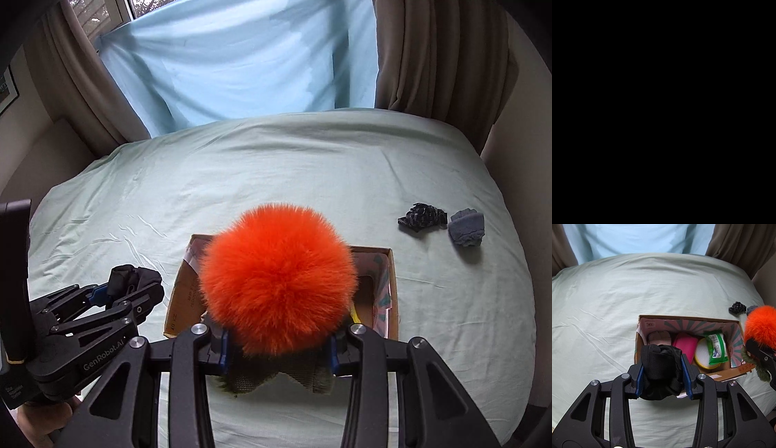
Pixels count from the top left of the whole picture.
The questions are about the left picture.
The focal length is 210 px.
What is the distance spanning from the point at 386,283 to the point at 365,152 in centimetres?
37.4

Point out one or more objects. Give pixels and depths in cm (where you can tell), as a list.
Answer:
- olive knit hat [276, 363]
- black patterned cloth [421, 217]: 33.4 cm
- fluffy orange pompom [278, 279]: 6.7 cm
- wrinkled pale green bedsheet [310, 165]: 49.9 cm

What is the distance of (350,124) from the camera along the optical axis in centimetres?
51.5

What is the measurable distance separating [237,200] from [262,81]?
2.017ft

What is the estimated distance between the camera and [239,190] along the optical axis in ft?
1.62

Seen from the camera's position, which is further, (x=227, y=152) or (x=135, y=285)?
(x=227, y=152)

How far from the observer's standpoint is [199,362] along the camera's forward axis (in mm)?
63

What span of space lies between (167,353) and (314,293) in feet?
0.19

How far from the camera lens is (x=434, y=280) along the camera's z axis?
0.30 m

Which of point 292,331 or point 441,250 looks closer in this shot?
point 292,331

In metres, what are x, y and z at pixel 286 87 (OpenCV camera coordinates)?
(0.047, -0.626, 0.738)

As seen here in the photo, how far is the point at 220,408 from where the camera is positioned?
255 mm

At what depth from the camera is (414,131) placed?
0.47 meters

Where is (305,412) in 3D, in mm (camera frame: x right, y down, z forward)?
(45, 272, 237)

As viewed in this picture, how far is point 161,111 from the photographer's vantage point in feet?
2.82

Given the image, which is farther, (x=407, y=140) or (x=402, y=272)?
(x=407, y=140)

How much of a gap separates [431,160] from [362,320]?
469mm

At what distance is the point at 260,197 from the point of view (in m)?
0.47
